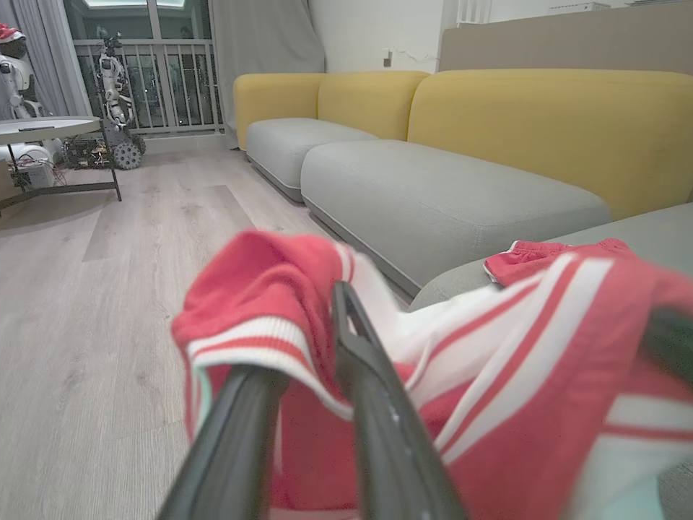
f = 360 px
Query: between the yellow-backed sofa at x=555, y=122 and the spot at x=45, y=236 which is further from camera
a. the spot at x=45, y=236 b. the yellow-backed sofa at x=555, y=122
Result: a
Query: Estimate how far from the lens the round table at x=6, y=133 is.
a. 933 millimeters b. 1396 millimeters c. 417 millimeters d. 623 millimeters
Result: b
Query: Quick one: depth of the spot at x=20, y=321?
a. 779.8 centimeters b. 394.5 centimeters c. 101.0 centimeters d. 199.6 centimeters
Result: c
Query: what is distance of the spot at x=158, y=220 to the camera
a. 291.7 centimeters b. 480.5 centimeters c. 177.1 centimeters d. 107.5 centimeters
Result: c
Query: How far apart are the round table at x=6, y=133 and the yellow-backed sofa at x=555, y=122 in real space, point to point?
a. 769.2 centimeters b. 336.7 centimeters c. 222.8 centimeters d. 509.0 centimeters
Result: c
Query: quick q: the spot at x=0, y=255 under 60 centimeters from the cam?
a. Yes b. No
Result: b
